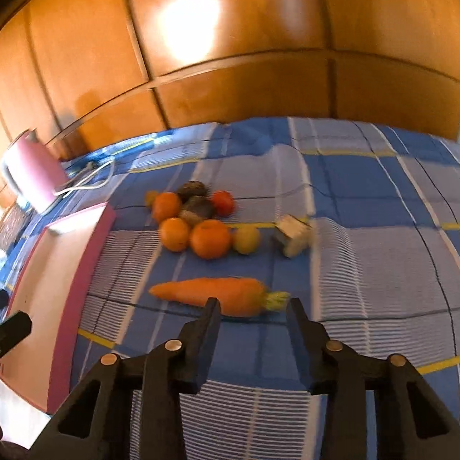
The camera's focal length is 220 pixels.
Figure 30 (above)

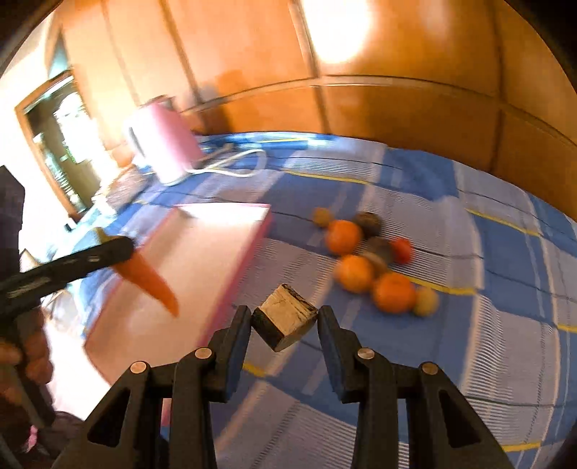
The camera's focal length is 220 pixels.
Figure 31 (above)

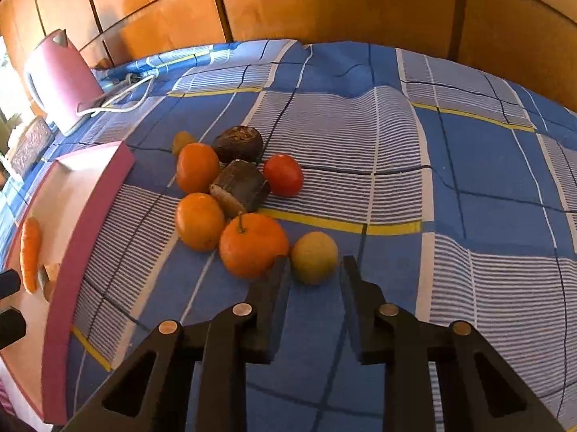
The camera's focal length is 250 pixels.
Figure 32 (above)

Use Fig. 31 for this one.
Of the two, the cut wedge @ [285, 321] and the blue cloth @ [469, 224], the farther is the blue cloth.
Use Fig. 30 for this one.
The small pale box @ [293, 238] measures 3.1 centimeters across.
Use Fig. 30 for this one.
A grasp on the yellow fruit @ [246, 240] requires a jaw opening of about 2.6 centimeters.
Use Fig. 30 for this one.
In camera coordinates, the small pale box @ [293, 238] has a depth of 17.9 centimeters.
